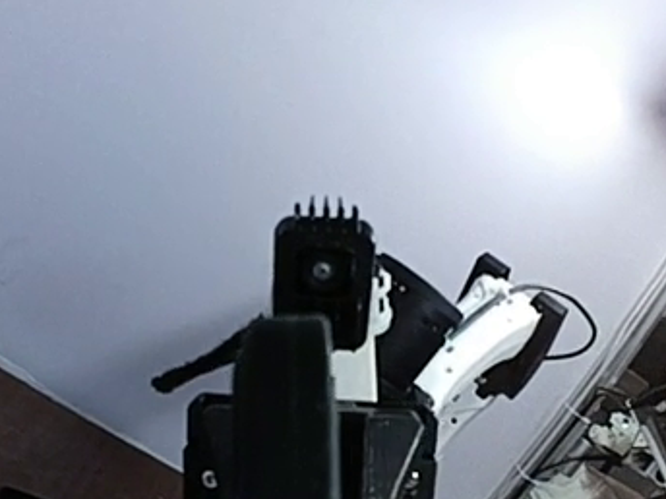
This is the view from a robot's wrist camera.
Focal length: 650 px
<question>How far are the surface at column 423, row 175 and the surface at column 457, row 91 from each other (mm)? Tell me briefly.</question>
<answer>113 millimeters or so.</answer>
<question>From the surface at column 215, row 260, how far is the surface at column 78, row 153 (mm)? Tell me briefly.</question>
<answer>My estimate is 225 millimeters.</answer>
<question>I'd like the distance from the camera to the surface at column 215, row 260. Give it in mm. Tell me briefly.</question>
<answer>Close to 811 millimeters.</answer>
